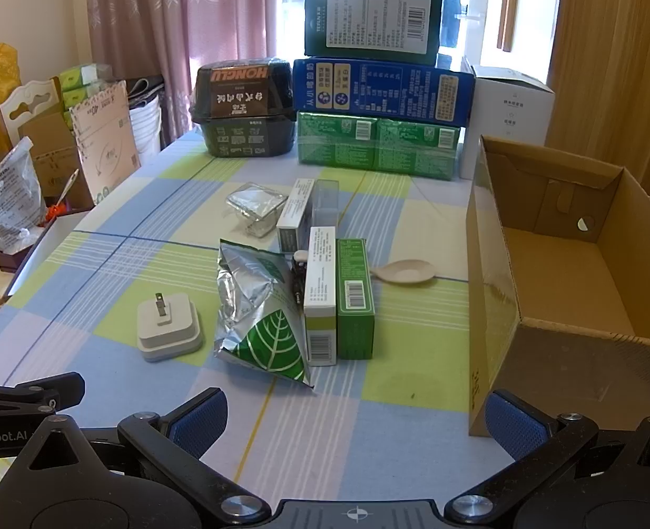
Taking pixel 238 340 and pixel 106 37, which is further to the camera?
pixel 106 37

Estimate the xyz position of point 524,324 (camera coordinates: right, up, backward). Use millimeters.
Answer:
(110, -32, -197)

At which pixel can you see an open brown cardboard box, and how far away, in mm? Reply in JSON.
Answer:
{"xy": [616, 339], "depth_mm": 181}

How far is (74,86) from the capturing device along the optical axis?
117.8 cm

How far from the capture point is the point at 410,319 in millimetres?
380

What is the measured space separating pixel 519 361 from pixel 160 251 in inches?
16.92

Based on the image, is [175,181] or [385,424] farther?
[175,181]

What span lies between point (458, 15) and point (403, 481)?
1935mm

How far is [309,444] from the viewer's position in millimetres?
278

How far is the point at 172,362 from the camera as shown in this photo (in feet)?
1.118

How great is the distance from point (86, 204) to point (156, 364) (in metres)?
1.074

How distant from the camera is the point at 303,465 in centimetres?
26.5

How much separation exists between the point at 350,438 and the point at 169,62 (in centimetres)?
172.4

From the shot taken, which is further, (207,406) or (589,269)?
(589,269)

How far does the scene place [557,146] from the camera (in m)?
0.698

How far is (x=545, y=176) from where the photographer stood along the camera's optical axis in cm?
44.0

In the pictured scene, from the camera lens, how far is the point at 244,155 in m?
0.686

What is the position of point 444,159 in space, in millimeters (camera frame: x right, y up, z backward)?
(185, 168, -586)

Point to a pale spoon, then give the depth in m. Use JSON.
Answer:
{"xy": [405, 271], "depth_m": 0.434}
